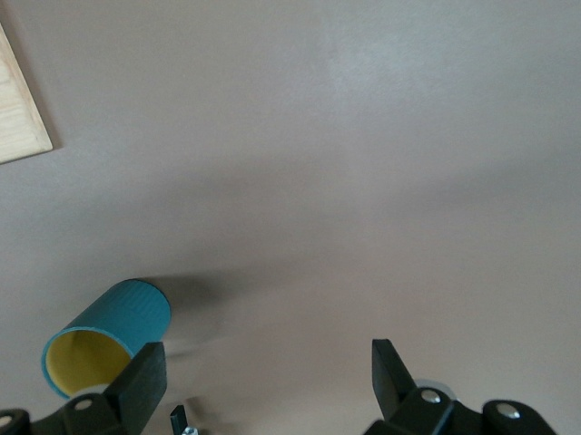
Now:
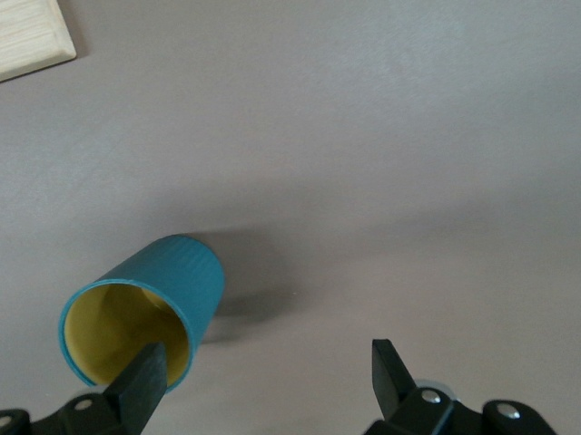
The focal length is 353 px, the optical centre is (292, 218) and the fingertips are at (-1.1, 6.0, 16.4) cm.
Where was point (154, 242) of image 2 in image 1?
[110, 288]
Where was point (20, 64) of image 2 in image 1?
[9, 158]
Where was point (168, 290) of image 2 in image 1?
[122, 335]
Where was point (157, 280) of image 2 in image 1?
[113, 326]
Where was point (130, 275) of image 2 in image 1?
[92, 323]
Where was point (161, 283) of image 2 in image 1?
[116, 328]
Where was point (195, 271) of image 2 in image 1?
[145, 313]
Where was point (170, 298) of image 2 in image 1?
[123, 342]
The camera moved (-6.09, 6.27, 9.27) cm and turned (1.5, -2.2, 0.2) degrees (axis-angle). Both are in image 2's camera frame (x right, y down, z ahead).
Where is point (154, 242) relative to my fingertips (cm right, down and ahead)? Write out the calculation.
Match in image 1: (110, 288)
Lens distortion: small
Without the rotation = (110, 288) rotated by (-1.5, 2.2, -0.2) degrees = (126, 297)
Parallax in y = 297 − 242 = 55 px
Pixels from centre = 297 − 218 = 79 px
Depth = (focal length × move down − pixels from centre × move ahead) / parallax = (353 × 6.27 − 79 × 9.27) / 55 = (2213.31 − 732.33) / 55 = 1480.98 / 55 = 26.9 cm
Right of the camera = (x − centre x) × depth / focal length = (154 − 292) × 26.9 / 353 = -10.5 cm
Down from the camera = (y − centre y) × depth / focal length = (242 − 218) × 26.9 / 353 = 1.8 cm
Offset = (right, down, depth) − fingertips = (-10.5, 1.8, 26.9) − (-1.1, 6.0, 16.4) = (-9.4, -4.2, 10.5) cm
Would closing now pinch that exact spot? no
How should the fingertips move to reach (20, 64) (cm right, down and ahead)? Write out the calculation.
Match in image 1: (9, 158)
Lens distortion: small
Without the rotation = (9, 158) rotated by (-1.5, 2.2, -0.2) degrees = (31, 170)
Parallax in y = 170 − 64 = 106 px
Pixels from centre = 170 − 218 = -48 px
Depth = (focal length × move down − pixels from centre × move ahead) / parallax = (353 × 6.27 − (-48) × 9.27) / 106 = (2213.31 − (-444.96)) / 106 = 2658.27 / 106 = 25.1 cm
Right of the camera ≈ -19.6 cm
Down from the camera ≈ -11.1 cm
Offset = (right, down, depth) − fingertips = (-19.6, -11.1, 25.1) − (-1.1, 6.0, 16.4) = (-18.5, -17.1, 8.7) cm
Would closing now pinch that exact spot? no
